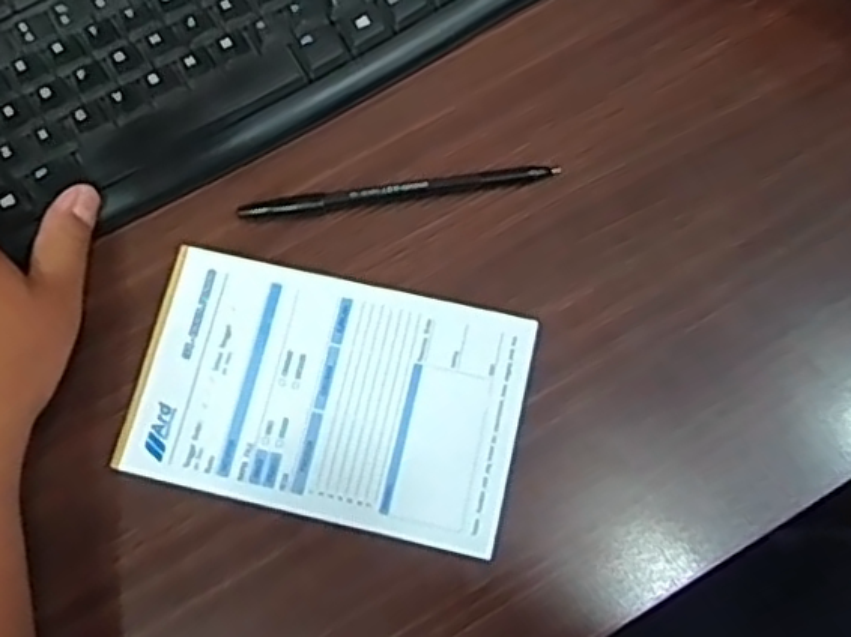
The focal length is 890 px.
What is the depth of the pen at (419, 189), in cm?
42.1
